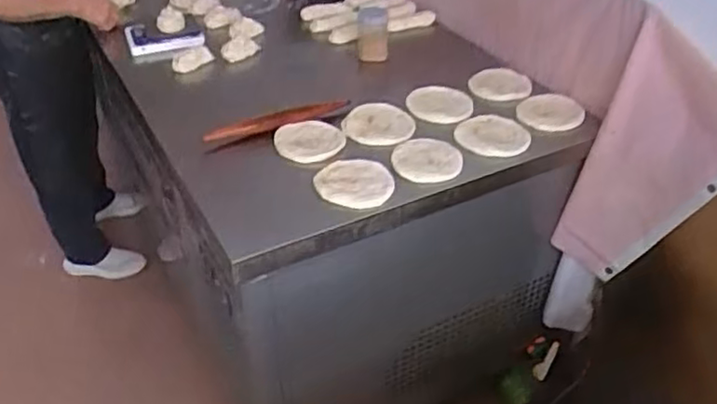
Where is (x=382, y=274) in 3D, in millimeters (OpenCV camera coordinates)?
(46, 141, 1316)

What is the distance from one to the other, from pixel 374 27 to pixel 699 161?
2.356 ft

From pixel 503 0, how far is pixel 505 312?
681 mm

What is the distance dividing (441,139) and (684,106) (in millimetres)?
410

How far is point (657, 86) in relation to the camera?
1.12 meters

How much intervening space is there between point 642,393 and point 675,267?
0.31 m

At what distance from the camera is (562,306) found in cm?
150.6

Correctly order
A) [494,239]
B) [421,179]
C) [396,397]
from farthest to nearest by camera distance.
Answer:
[396,397], [494,239], [421,179]

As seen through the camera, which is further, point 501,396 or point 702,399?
point 501,396

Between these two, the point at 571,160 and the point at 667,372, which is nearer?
the point at 571,160

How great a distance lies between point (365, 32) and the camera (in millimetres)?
1538

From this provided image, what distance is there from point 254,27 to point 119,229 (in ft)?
3.60

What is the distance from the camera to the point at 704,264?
127.8 cm

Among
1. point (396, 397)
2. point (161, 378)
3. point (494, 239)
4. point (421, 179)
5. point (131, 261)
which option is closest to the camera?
point (421, 179)

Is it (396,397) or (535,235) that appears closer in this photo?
(535,235)

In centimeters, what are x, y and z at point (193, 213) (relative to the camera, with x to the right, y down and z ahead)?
(-31.2, 2.2, 127.4)

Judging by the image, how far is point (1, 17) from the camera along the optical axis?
1540mm

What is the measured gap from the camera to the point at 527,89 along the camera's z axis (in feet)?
4.38

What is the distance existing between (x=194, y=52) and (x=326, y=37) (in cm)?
32.4

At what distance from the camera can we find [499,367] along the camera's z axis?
1.61 m

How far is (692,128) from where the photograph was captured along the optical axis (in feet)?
3.79

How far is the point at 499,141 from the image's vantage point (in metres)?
1.23

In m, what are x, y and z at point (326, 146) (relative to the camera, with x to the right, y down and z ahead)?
(-0.059, -0.102, 1.242)
